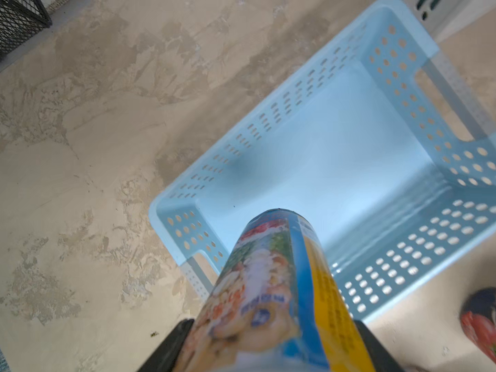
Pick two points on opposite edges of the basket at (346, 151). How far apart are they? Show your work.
True span ≈ 21.6 cm
Opposite edges: (264, 99), (409, 292)
Span in the image = √((409 − 264)² + (292 − 99)²) = 241 px
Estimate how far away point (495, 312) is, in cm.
25.7
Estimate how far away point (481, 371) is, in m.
0.291
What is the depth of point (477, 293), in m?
0.285
